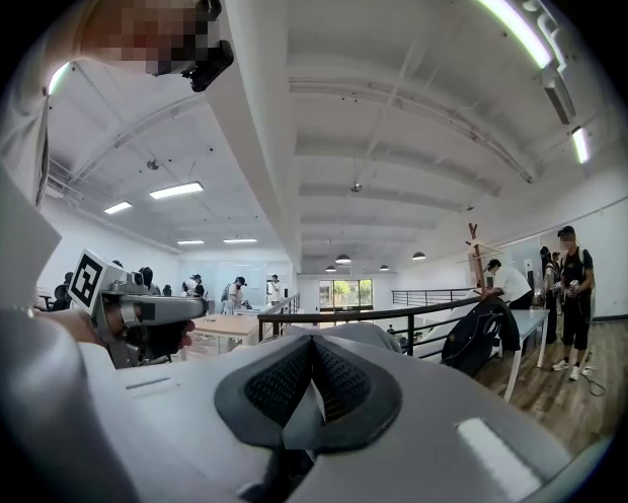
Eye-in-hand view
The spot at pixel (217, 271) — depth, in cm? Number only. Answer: 583.3
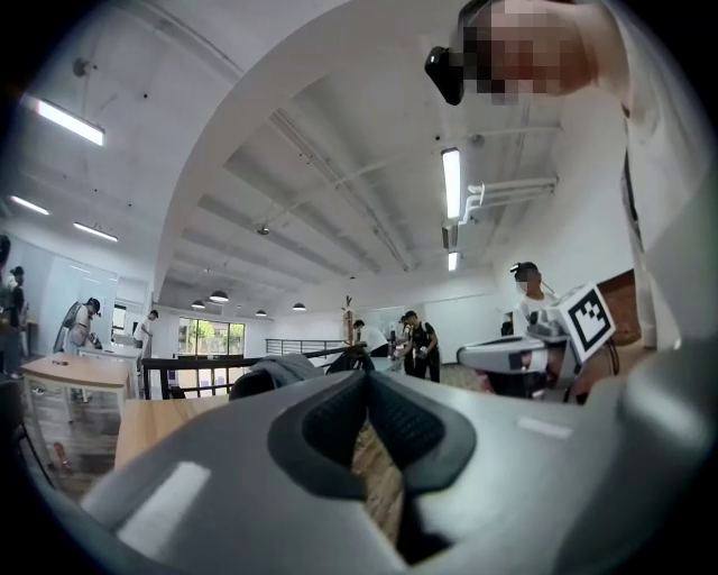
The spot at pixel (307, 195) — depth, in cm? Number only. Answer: 264.8
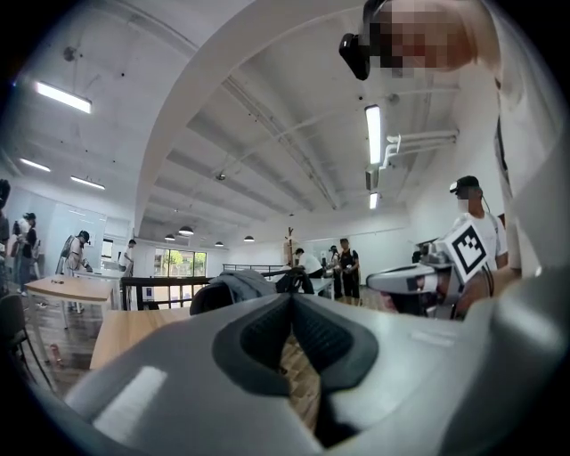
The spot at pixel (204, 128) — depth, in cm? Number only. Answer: 206.0
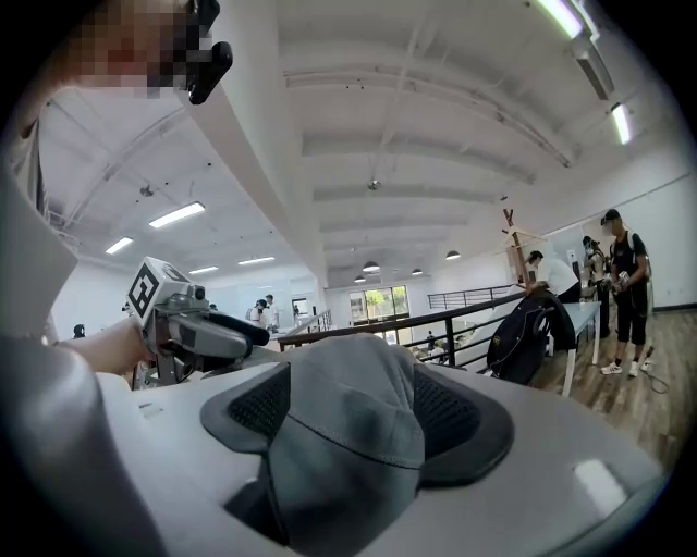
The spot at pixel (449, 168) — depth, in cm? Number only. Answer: 288.2
